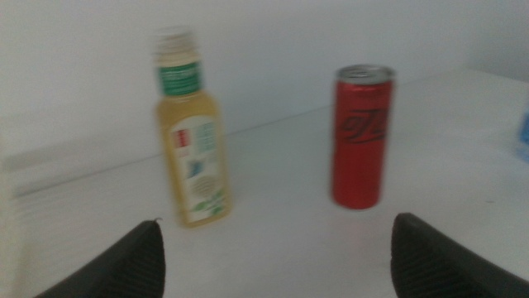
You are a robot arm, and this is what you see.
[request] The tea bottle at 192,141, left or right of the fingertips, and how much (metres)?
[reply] left: 0.076 m
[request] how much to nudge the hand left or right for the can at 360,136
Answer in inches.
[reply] right: 3.5 in
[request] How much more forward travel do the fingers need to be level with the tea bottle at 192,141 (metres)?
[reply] 0.247 m
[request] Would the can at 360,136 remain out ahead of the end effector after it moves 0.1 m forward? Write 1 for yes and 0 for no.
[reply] 1
